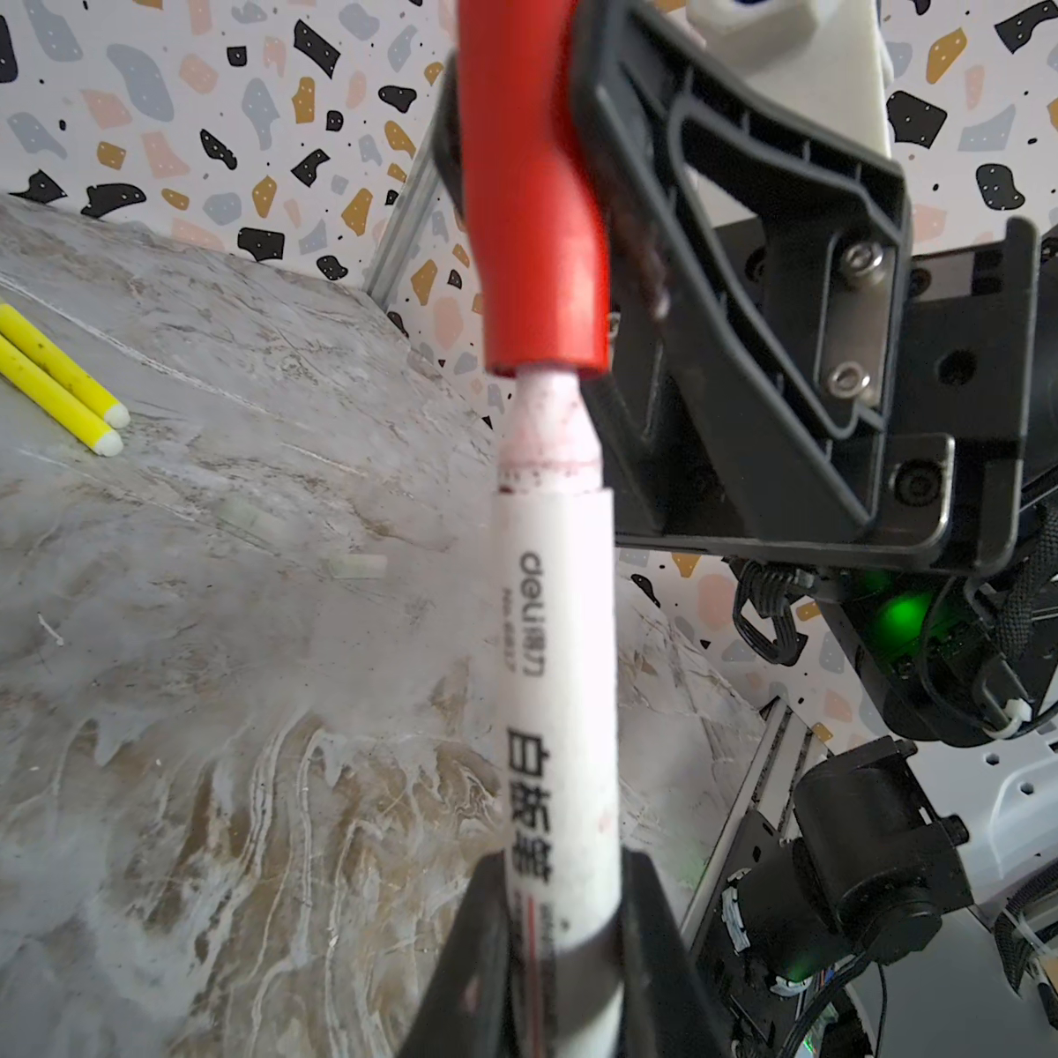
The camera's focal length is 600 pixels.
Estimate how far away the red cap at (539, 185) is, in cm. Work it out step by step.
Real size ≈ 1.4 cm
Edge pixels: (464, 195), (587, 180)
Size in the image = √((587 - 464)² + (195 - 180)²) = 124 px
Distance from the camera = focal length · real size / size in the image = 600 · 1.4 / 124 = 6.8 cm
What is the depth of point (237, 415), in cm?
45.0
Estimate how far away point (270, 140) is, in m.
0.62
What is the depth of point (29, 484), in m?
0.31
